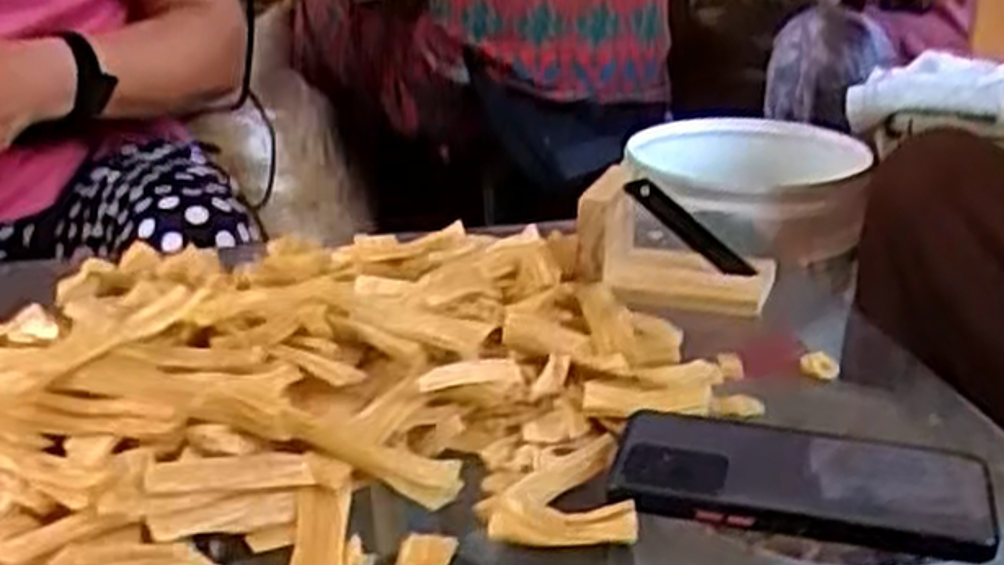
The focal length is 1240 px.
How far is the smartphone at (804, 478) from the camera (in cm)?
55.7
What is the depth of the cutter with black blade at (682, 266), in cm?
76.3
